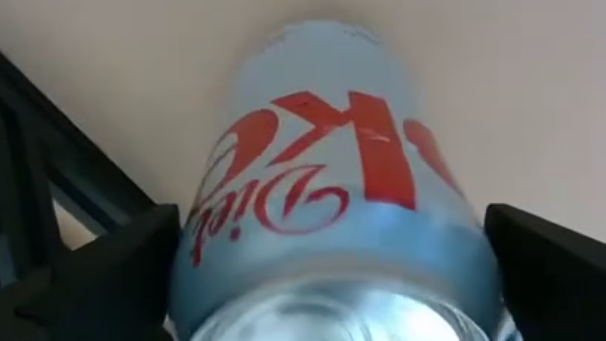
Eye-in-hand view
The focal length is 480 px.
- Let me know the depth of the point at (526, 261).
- Close to 9.3 centimetres.
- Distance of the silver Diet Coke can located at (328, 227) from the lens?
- Depth: 7.6 centimetres.
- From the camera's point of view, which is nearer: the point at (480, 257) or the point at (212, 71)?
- That would be the point at (480, 257).
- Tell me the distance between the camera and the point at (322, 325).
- 7.5 centimetres from the camera.
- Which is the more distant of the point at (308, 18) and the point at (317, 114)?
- The point at (308, 18) is farther.
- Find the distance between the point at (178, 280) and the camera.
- Approximately 8.4 centimetres.
